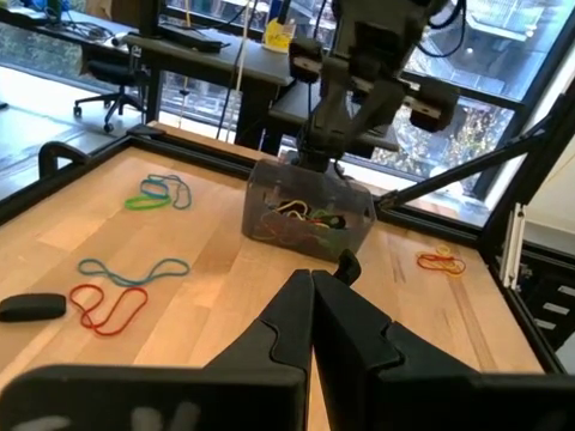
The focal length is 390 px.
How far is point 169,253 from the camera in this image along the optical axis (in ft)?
1.65

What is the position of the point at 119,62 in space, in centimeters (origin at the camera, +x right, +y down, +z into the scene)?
(-122.0, -110.6, 272.9)

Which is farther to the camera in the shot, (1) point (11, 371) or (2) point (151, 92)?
(2) point (151, 92)

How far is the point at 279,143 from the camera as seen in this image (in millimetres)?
1078

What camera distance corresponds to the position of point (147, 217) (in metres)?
0.56

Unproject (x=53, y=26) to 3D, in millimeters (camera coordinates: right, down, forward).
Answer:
(-1138, -917, 1804)

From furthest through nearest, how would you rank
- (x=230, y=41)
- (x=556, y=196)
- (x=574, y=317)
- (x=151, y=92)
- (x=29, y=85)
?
(x=29, y=85)
(x=556, y=196)
(x=151, y=92)
(x=230, y=41)
(x=574, y=317)

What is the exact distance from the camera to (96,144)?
8.864ft

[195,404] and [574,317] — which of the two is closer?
[195,404]

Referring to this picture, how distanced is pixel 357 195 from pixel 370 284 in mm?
162

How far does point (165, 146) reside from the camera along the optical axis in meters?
0.76

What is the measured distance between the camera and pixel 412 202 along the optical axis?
85.5cm

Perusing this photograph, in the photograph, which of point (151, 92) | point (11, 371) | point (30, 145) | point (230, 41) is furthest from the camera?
point (30, 145)

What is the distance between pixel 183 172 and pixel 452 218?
0.54 m

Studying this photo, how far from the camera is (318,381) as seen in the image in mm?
393

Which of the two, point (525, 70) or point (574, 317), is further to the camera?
point (525, 70)

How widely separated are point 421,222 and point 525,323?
0.25 metres

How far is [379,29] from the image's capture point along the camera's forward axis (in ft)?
1.27

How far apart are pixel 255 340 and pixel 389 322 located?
2.6 centimetres

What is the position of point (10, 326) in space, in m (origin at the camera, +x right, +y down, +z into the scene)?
(-0.261, 0.104, 0.345)

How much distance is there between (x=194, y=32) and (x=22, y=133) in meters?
2.14

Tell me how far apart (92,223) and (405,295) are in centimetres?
45.1

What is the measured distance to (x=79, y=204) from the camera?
541mm
